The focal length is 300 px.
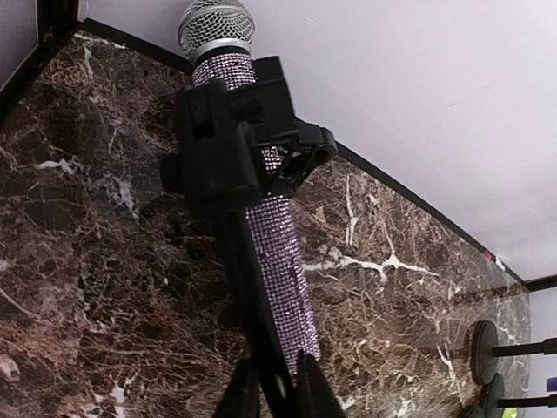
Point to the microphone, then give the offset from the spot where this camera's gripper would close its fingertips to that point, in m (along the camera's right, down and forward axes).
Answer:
(277, 262), offset (0.001, -0.028, 0.056)

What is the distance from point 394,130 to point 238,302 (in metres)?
0.27

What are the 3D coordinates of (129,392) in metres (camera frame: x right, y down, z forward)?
(-0.082, 0.105, 0.136)

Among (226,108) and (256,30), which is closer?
(226,108)

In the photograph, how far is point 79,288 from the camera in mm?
141

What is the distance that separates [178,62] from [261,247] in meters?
0.18

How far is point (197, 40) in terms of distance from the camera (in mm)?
140

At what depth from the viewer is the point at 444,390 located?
285 mm

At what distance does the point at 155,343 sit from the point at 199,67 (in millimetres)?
155

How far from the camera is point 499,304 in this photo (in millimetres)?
448

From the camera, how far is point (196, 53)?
140 millimetres

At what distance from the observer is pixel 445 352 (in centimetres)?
30.3

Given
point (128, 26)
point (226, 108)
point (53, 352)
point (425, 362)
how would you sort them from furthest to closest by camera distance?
point (425, 362) > point (128, 26) > point (53, 352) > point (226, 108)

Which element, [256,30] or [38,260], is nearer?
[38,260]

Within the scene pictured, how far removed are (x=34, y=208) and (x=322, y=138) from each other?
165 millimetres

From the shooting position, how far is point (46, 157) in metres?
0.15

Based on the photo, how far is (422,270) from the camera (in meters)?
0.32

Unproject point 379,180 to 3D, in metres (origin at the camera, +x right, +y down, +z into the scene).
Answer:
(0.121, -0.033, 0.317)
